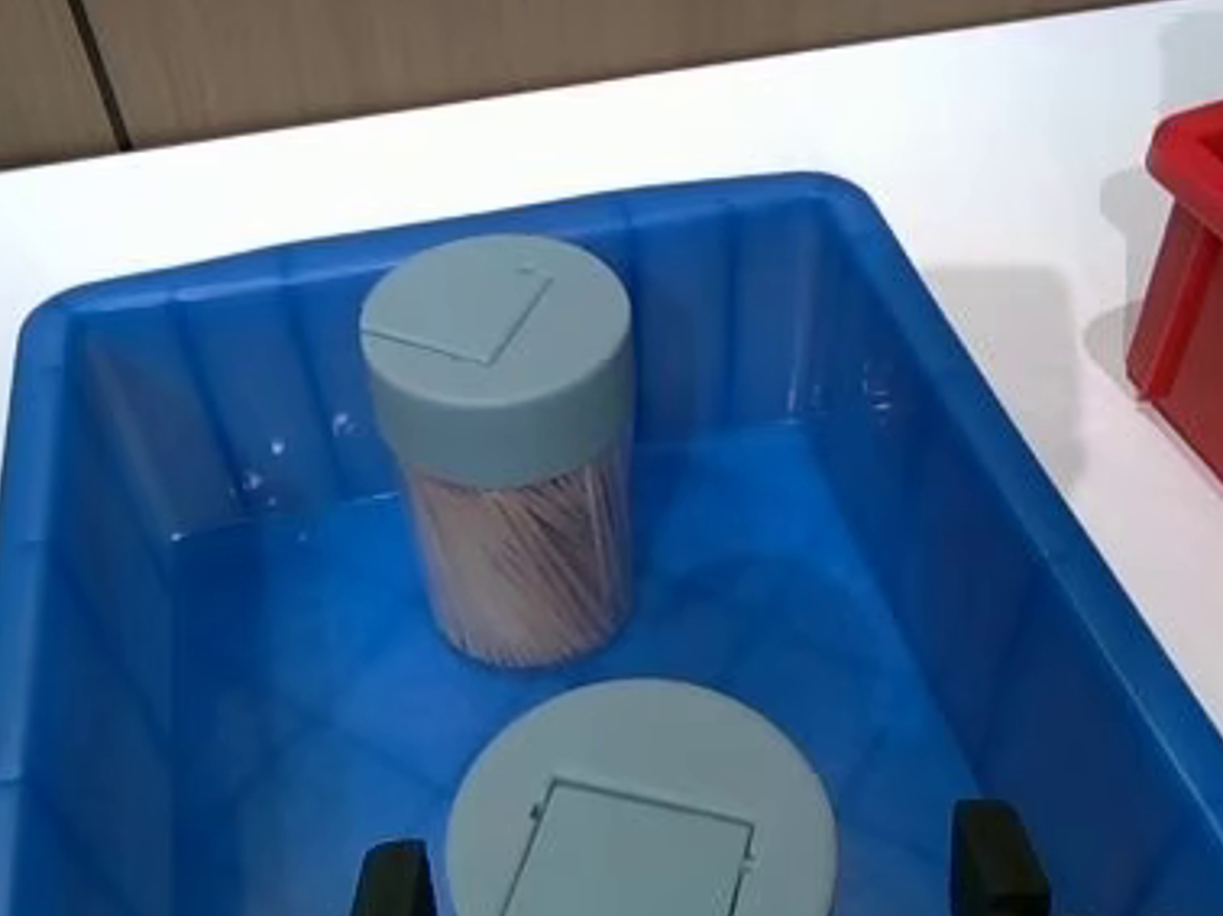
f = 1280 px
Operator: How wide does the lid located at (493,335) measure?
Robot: Approximately 4.5 cm
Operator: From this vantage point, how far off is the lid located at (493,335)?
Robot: Approximately 22.2 cm
